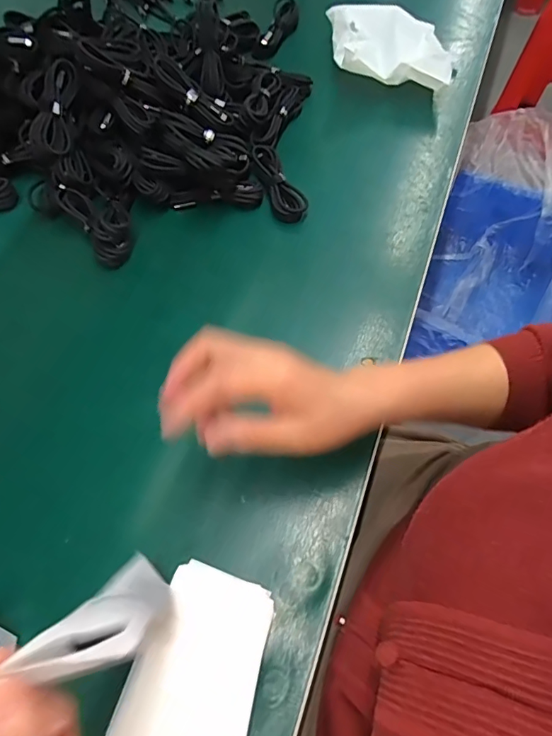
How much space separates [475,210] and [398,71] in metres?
0.882

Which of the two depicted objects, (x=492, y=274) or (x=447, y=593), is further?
(x=492, y=274)

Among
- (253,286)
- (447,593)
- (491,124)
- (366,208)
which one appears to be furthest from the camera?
(491,124)

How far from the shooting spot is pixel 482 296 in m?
1.391

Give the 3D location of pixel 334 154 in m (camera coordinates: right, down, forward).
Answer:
(0.072, -0.263, 0.570)

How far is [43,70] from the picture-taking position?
1.731 ft

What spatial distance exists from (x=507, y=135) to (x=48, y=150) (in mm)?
1317

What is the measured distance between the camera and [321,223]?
0.533 m

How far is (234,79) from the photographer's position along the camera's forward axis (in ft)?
2.001

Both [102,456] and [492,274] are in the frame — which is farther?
[492,274]

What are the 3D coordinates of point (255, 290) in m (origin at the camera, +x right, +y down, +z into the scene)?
(-0.021, -0.082, 0.491)

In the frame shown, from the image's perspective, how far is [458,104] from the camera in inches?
24.20

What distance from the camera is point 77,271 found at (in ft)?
1.667

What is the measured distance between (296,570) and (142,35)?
62.9 centimetres

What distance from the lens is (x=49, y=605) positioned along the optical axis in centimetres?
41.7

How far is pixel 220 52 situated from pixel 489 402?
21.50 inches

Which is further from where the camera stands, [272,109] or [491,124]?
[491,124]

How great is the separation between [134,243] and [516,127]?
4.236 ft

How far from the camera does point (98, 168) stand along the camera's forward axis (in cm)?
53.9

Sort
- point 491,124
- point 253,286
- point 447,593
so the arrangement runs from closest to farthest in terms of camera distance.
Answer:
point 447,593 < point 253,286 < point 491,124

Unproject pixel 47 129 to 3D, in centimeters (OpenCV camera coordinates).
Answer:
(-25.6, -26.7, 51.7)

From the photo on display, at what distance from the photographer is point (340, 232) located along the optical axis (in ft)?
1.733

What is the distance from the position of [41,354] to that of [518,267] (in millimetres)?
1393
